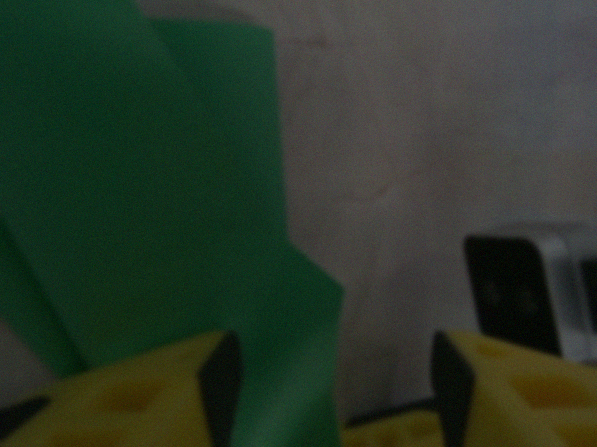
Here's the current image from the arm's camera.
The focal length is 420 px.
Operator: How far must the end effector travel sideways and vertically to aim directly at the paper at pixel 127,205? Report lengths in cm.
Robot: 3.7 cm left, 3.9 cm up
